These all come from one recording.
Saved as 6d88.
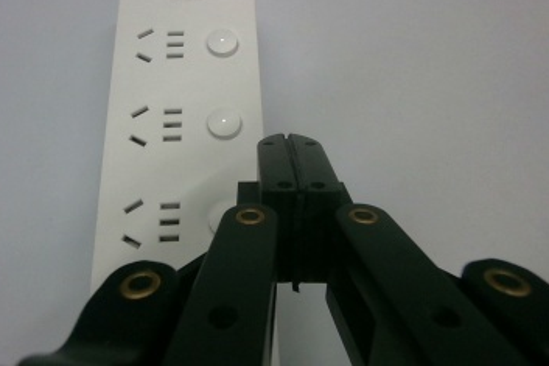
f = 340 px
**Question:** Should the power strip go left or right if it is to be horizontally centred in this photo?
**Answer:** right

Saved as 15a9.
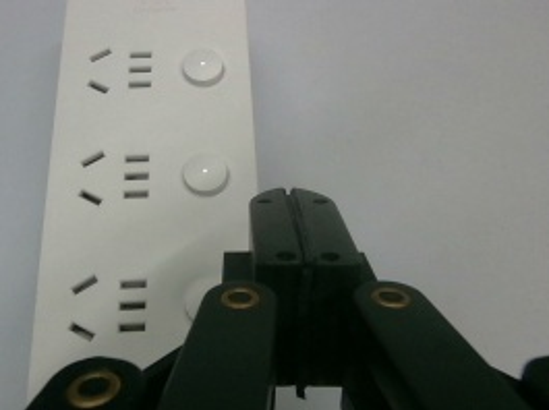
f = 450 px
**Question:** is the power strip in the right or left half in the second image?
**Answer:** left

